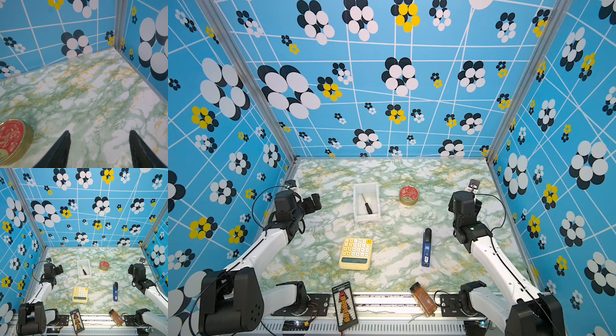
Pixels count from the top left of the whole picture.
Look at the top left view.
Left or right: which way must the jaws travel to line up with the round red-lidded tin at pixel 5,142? Left, that's it.
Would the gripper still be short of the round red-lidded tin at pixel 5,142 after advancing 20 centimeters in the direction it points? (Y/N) N.
